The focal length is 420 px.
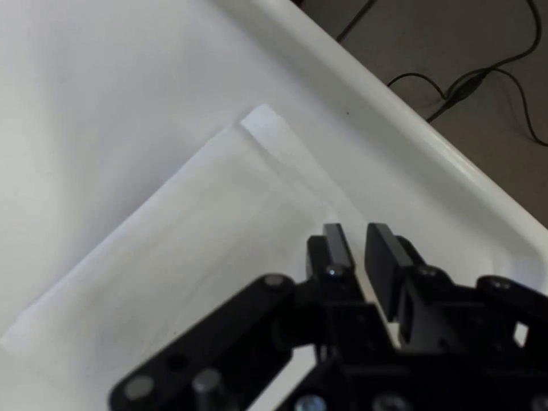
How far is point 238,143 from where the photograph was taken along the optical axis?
0.727ft

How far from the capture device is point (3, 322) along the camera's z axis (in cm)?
21.9

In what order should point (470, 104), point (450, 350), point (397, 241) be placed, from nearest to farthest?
point (450, 350), point (397, 241), point (470, 104)

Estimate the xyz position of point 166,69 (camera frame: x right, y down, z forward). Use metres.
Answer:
(-0.056, -0.071, 0.220)

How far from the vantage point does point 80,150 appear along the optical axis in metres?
0.22

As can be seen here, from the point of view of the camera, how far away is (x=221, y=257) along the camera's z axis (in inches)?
8.80

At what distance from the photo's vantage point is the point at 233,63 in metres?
0.22

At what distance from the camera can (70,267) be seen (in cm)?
22.1

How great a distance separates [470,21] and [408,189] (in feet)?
3.20

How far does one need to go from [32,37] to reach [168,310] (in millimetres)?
154

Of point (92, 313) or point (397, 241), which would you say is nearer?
point (397, 241)

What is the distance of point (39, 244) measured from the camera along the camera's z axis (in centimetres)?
21.8

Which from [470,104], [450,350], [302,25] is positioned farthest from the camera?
[470,104]

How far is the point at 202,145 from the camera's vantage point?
225 millimetres

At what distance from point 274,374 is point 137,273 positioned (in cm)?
12.2

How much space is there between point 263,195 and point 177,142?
0.176 ft

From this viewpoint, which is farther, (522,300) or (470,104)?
(470,104)

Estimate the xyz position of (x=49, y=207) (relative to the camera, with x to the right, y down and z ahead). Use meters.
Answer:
(-0.116, 0.001, 0.218)

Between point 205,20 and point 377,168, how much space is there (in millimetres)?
122

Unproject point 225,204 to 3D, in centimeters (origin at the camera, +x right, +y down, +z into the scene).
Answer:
(-2.5, -0.1, 22.1)

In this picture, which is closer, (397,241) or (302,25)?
(397,241)

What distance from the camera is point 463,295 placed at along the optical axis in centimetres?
11.8

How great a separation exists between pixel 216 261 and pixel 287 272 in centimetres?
4.0
